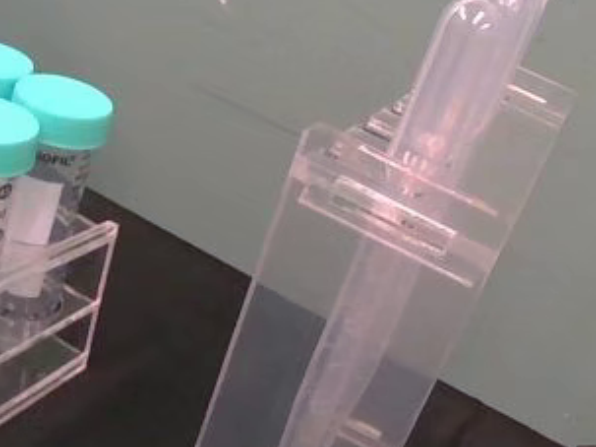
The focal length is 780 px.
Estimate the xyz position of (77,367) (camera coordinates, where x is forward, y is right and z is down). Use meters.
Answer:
(0.350, -0.095, 0.062)

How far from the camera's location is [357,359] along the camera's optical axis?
0.564 feet

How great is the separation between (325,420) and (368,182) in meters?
0.059

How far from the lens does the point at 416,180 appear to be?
0.162m

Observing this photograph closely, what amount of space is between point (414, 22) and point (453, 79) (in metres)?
0.496

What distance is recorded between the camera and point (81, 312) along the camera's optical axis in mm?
330

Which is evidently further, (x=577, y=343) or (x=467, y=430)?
(x=577, y=343)

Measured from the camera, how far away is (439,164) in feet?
0.549

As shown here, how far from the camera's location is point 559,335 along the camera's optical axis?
2.225 feet

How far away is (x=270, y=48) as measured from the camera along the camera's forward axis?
0.703m

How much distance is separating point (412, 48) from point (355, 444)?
0.512m

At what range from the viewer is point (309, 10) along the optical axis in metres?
0.674

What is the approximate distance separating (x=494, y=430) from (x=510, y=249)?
0.302m

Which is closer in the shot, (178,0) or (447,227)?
(447,227)

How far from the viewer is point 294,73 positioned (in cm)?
70.3

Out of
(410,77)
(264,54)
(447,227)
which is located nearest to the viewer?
(447,227)

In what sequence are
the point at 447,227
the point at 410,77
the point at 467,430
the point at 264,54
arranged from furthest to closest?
the point at 264,54 → the point at 410,77 → the point at 467,430 → the point at 447,227

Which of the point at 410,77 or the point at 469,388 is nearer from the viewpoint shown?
the point at 410,77

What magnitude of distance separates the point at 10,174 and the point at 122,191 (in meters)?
0.584

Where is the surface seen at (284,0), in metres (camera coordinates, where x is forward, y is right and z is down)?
(0.682, -0.011, -0.195)

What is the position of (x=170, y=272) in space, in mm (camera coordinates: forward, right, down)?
(430, -68, 26)

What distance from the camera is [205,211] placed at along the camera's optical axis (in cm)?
79.9

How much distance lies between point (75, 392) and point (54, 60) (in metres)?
0.549
